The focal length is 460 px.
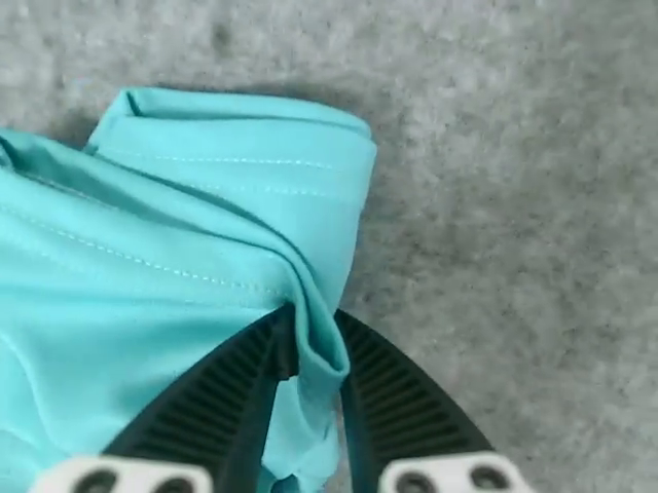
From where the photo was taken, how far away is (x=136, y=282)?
5.07 inches

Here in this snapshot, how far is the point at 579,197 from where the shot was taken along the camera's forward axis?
0.479 feet

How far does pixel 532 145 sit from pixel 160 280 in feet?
0.379

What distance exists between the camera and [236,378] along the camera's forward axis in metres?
0.099

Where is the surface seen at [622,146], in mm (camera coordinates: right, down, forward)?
(87, -31, 143)

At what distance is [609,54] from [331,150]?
0.088 meters

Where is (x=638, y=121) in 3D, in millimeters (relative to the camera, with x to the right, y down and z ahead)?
(91, -38, 141)

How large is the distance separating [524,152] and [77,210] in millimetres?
128

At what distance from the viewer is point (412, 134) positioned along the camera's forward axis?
13.7cm

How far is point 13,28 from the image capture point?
0.123 meters

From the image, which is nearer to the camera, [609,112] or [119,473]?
[119,473]

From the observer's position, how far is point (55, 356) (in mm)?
134

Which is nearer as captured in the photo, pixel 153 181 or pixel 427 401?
pixel 427 401

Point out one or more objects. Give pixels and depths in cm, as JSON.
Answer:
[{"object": "teal shirt", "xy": [206, 227], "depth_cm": 12.8}]

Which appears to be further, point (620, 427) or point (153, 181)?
point (620, 427)

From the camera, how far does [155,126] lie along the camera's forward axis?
0.400 feet

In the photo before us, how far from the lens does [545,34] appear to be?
0.134 m
